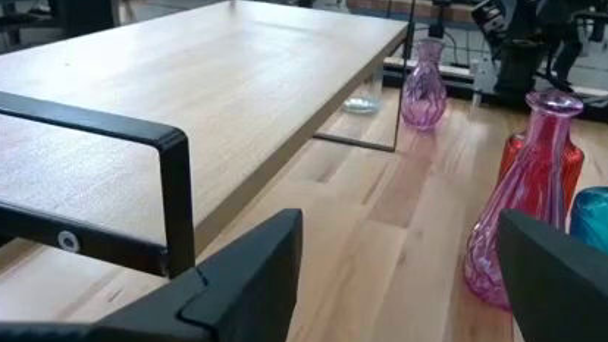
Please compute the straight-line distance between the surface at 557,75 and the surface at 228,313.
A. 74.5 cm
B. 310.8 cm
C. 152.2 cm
A
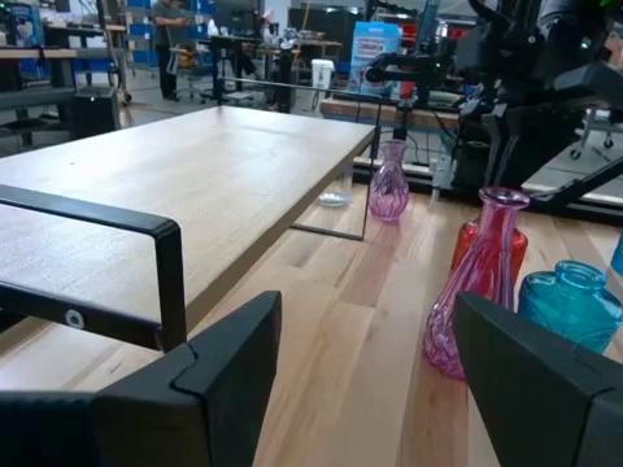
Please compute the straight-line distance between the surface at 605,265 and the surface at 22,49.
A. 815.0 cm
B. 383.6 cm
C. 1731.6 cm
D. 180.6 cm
B
